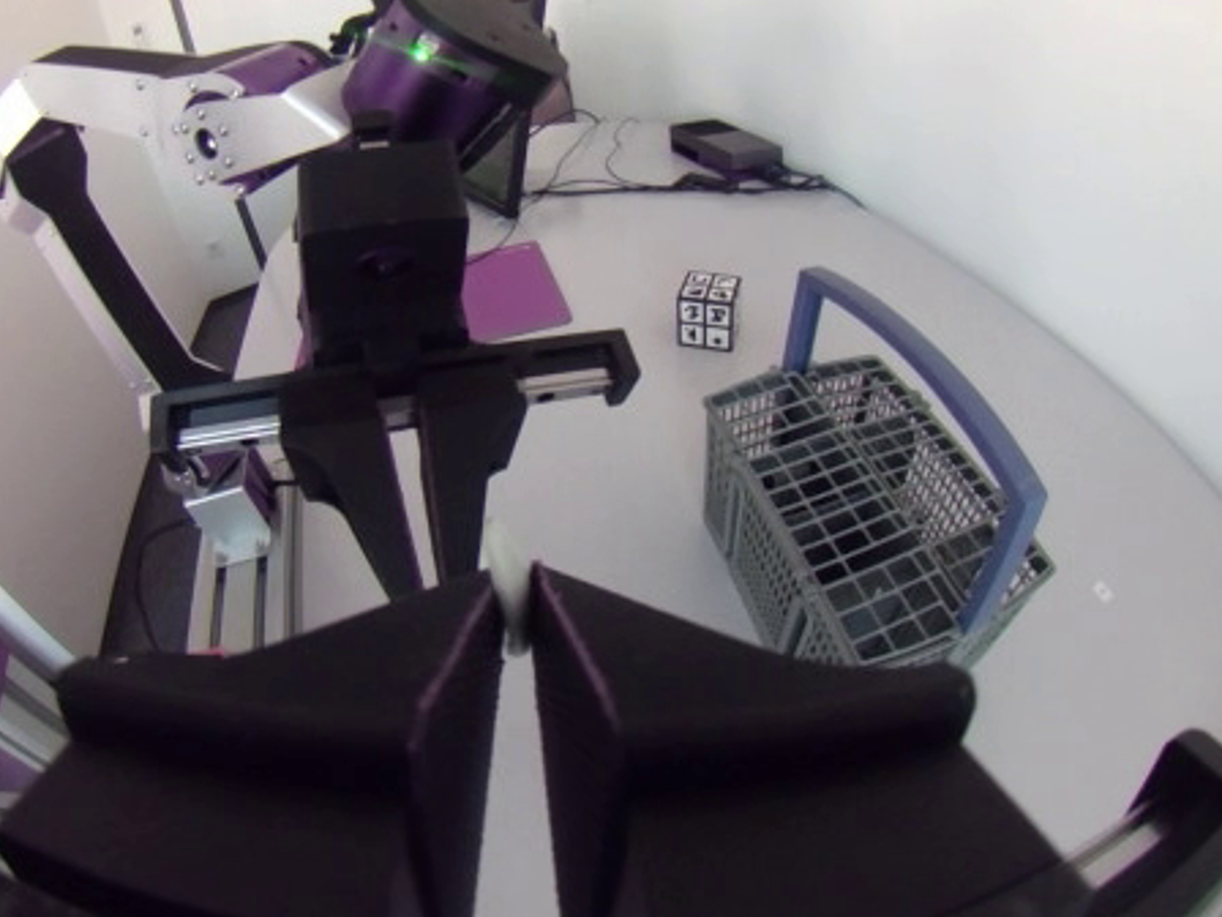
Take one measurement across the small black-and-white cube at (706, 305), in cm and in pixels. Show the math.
Actual size ≈ 8.0 cm
Edge pixels: (703, 347), (710, 273)
Size in pixels = √((710 − 703)² + (347 − 273)²) = 74 px
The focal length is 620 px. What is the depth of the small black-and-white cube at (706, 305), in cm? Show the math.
Depth = focal length × actual size / size in pixels = 620 × 8.0 / 74 = 67.0 cm
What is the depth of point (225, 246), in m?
2.596
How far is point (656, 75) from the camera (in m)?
1.465
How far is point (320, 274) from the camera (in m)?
0.159
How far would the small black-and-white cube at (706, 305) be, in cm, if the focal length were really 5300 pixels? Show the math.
Depth = focal length × actual size / size in pixels = 5300 × 8.0 / 74 = 573.0 cm
